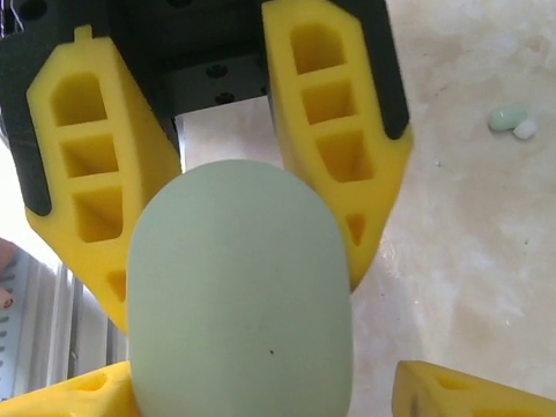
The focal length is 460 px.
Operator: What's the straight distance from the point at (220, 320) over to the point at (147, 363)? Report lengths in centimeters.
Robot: 1.5 centimeters
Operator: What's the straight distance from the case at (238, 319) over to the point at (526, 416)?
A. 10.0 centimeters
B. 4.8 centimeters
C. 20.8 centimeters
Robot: B
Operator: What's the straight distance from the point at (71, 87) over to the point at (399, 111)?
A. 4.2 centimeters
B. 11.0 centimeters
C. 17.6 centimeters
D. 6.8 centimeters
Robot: D
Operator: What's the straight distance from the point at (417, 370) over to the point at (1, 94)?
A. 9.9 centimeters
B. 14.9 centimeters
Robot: A
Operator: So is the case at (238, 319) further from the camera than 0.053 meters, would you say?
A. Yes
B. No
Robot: A
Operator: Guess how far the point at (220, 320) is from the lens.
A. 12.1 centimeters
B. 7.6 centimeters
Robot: B
